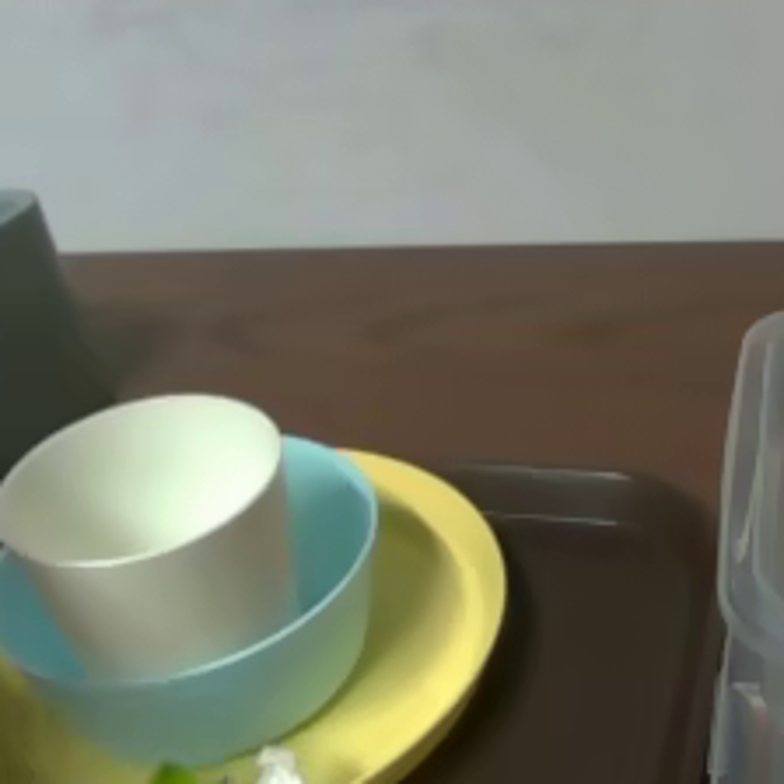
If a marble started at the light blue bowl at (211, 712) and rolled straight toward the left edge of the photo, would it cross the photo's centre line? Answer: no
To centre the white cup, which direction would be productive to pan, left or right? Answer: left
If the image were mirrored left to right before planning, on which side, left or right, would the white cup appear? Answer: right
